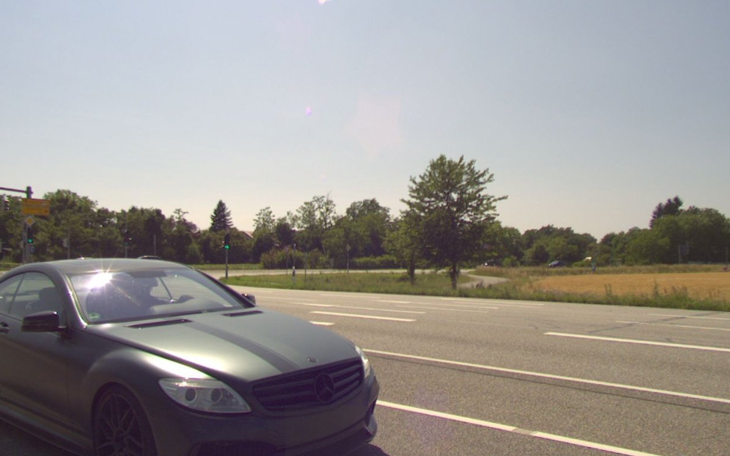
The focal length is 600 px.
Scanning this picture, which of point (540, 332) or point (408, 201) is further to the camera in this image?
point (408, 201)

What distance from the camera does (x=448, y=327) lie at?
10.9 metres

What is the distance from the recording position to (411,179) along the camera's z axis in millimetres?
33487

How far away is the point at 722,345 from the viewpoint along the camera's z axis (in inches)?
344

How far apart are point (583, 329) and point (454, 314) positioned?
140 inches

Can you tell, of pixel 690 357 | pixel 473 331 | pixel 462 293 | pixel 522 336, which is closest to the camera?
pixel 690 357

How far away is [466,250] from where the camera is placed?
3249 centimetres

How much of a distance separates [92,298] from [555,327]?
7.99 meters

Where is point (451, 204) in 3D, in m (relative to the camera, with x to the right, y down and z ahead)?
(4.64, -1.24, 32.61)

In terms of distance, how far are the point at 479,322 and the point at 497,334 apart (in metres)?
1.85

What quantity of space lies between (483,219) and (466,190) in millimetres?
2702

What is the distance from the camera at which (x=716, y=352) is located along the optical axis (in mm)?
8134

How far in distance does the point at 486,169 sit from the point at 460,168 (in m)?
1.83

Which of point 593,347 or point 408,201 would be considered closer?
point 593,347

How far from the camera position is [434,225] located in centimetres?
3141

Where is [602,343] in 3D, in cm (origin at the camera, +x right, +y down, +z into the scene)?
(352, 168, 902)

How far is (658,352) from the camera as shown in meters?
8.15

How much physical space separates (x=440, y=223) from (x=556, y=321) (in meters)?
20.6

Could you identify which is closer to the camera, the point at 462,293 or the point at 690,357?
the point at 690,357

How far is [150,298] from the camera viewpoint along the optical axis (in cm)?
578

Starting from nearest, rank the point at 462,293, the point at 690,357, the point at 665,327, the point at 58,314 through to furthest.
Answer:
the point at 58,314, the point at 690,357, the point at 665,327, the point at 462,293

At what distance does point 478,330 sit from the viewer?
10.5 metres

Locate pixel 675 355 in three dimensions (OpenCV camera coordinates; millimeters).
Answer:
(4008, 1608, 7902)
